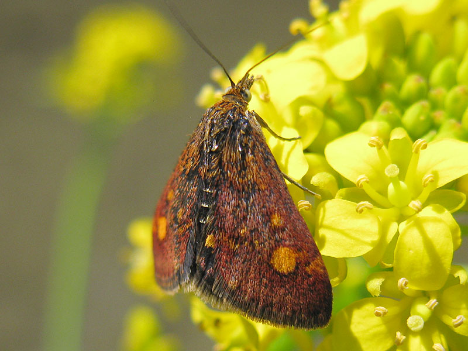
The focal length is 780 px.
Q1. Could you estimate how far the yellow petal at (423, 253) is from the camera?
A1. Roughly 2.8 cm from the viewpoint.

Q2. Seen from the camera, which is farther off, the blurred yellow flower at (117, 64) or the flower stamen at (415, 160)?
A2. The blurred yellow flower sits farther back.

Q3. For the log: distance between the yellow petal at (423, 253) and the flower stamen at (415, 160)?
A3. ~0.4 cm

